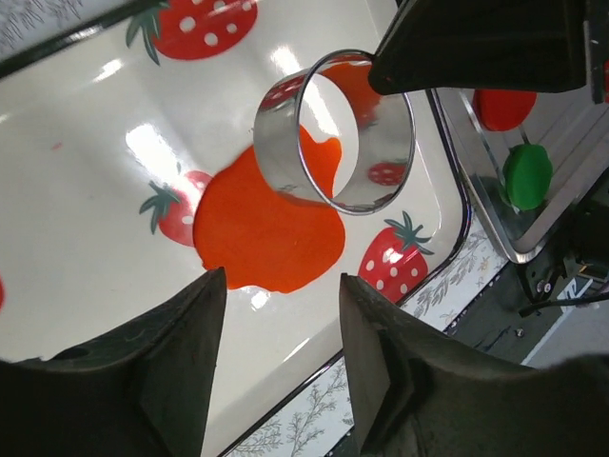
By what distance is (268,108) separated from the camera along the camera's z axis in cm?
17.8

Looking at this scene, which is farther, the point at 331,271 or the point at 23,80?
the point at 331,271

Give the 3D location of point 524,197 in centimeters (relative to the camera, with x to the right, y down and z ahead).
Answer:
(21.0, -3.0, 39.8)

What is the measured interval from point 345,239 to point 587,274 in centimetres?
34.9

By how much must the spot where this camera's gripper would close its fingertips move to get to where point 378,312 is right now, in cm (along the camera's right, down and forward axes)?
(2.7, 0.1, -4.7)

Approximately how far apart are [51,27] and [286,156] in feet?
0.475

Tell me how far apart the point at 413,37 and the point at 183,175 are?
0.493ft

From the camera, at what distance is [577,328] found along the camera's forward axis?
0.502 meters

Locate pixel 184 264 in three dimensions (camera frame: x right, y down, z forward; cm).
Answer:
(-7.6, 2.2, 25.4)

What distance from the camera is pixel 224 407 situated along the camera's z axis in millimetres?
287

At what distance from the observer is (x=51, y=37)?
201 millimetres

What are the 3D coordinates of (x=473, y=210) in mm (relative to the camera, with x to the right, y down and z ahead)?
(153, -16, 377)

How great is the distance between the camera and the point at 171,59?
229 mm

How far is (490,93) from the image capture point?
1.149 ft

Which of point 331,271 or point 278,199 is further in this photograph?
point 331,271

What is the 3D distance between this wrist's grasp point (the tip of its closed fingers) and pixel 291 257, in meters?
0.140

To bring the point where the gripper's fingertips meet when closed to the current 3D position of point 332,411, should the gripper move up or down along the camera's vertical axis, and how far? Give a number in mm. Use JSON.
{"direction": "down", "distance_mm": 133}

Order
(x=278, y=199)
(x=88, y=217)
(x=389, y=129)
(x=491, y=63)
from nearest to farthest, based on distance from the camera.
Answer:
(x=491, y=63) < (x=389, y=129) < (x=88, y=217) < (x=278, y=199)

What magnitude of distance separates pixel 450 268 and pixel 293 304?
163 mm

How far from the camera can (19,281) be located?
211 millimetres

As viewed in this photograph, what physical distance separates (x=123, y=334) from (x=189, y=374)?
0.020 m

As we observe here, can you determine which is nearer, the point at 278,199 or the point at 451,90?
the point at 278,199

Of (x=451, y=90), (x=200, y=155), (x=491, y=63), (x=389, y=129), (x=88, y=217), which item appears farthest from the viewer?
(x=451, y=90)

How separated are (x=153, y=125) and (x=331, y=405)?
257 mm

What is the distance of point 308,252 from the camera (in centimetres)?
29.5

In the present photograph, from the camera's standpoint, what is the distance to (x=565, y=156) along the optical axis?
422 mm

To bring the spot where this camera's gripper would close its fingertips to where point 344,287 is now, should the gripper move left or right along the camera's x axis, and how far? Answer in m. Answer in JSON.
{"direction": "right", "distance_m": 0.022}
